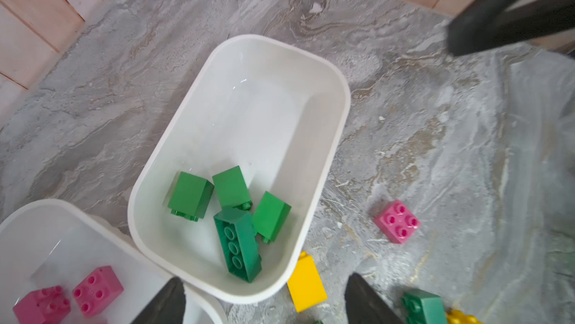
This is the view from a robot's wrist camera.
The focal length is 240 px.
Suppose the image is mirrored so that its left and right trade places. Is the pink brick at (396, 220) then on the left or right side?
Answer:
left
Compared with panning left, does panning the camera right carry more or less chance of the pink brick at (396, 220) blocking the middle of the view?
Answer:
more
